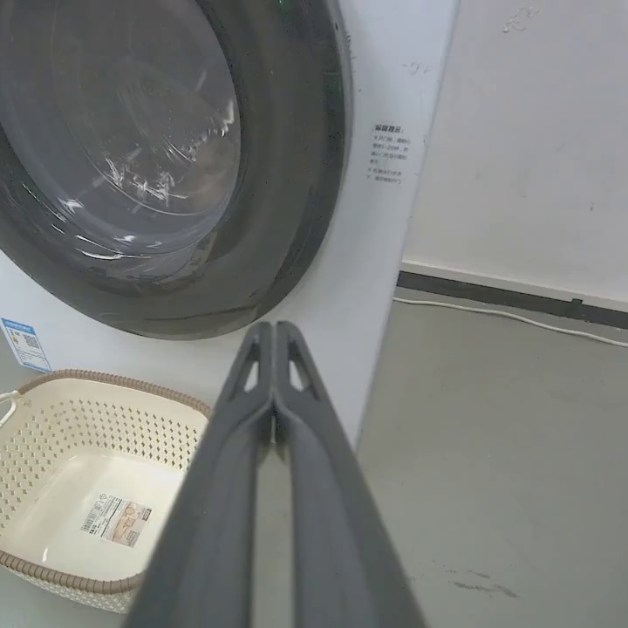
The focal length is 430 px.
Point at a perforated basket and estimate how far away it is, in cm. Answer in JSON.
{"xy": [54, 495], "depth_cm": 60.2}
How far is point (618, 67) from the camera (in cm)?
66.4
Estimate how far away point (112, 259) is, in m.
0.51
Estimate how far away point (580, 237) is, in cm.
83.0
